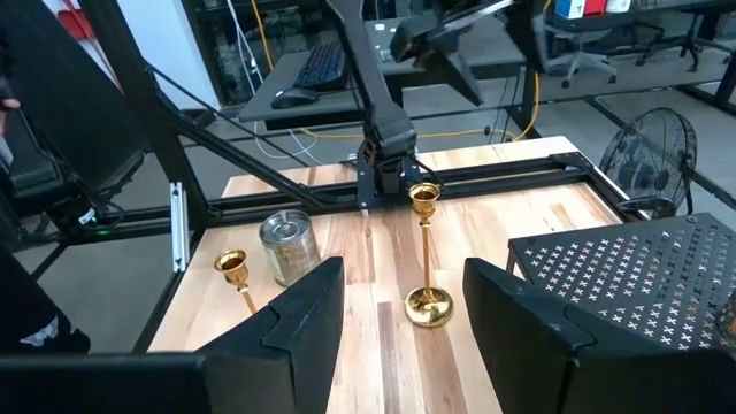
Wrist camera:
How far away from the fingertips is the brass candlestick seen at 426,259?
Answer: 35.6 centimetres
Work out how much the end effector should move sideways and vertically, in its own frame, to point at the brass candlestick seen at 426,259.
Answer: 5.1 centimetres to the right, then 16.5 centimetres down
